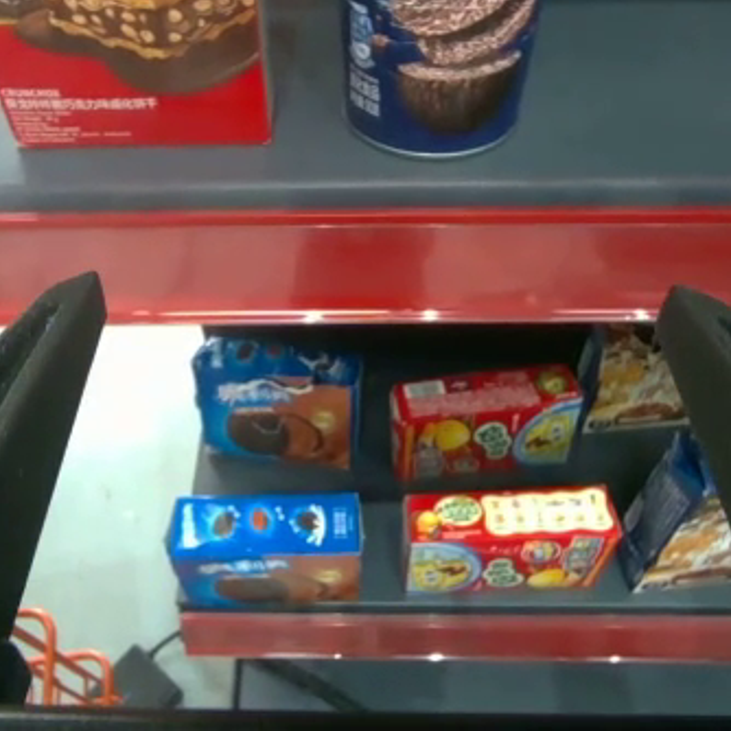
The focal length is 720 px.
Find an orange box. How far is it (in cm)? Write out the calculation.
Position in the image: (511, 537)
Opposite edges: (407, 543), (619, 536)
Size in pixels = √((619 - 407)² + (543 - 536)²) = 212 px
Physical size ≈ 13.9 cm
Depth = focal length × physical size / size in pixels = 720 × 13.9 / 212 = 47.2 cm
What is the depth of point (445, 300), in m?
0.239
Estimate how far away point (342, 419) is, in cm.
55.3
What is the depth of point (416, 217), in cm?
22.6
